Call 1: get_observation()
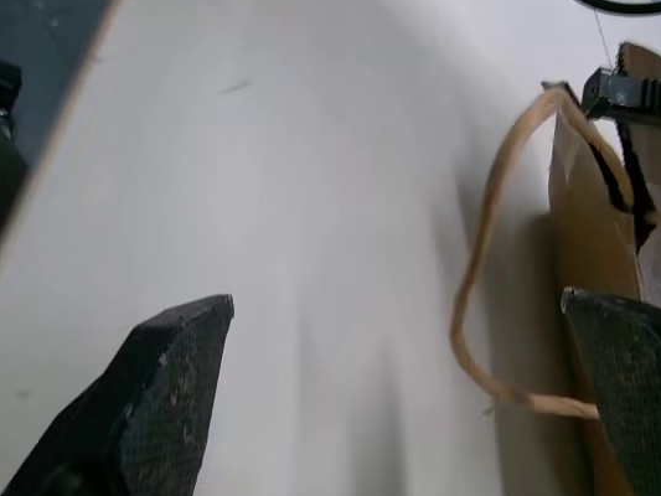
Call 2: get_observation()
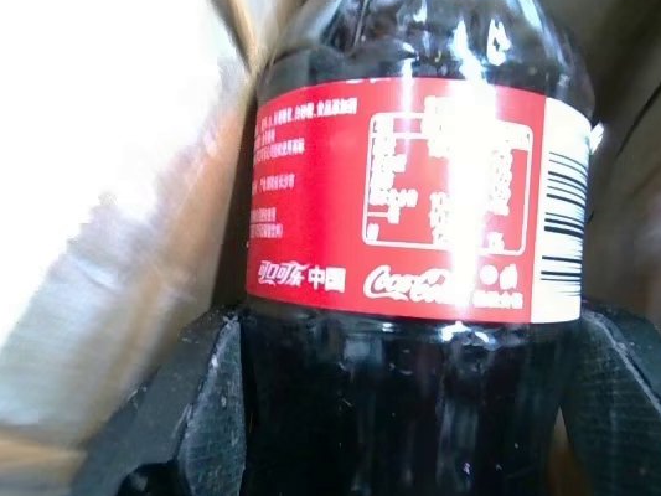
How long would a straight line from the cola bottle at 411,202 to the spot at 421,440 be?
approx 1.3 inches
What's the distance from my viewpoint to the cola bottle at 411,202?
Looks like 2.6 inches.
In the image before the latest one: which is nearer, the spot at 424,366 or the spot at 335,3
Going with the spot at 424,366.
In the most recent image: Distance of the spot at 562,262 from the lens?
Close to 2.9 inches.
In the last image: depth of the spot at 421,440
Looks like 2.6 inches.
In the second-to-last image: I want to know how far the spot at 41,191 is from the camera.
Depth: 5.2 inches.
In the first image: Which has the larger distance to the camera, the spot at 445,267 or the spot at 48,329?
My answer is the spot at 445,267.
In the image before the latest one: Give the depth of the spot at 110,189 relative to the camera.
Somewhere near 5.5 inches.
